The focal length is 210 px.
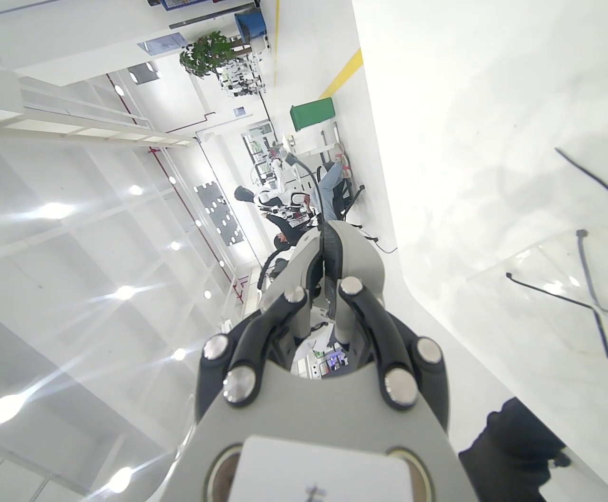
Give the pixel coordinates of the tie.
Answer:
(320,199)

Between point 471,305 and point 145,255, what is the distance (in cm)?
575.3

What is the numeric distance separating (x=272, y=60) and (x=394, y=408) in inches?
223.54

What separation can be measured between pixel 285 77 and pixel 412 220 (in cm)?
456.8

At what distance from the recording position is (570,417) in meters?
0.20

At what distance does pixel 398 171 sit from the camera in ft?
1.15

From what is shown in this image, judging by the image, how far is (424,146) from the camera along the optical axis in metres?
0.27

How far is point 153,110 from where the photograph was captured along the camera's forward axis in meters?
5.59

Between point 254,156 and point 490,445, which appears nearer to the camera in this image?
point 490,445

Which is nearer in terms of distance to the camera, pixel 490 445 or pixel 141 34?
pixel 490 445

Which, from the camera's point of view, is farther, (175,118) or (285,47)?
(175,118)

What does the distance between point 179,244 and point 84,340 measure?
2466 millimetres

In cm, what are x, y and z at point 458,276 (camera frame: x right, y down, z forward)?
(18.6, 5.7, 28.8)

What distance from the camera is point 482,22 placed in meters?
0.17

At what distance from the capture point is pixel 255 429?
0.05 m

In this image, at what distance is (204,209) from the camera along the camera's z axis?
633.0cm

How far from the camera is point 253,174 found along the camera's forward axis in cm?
633.9

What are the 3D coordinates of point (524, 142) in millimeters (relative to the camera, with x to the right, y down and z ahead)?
(156, -71, 163)
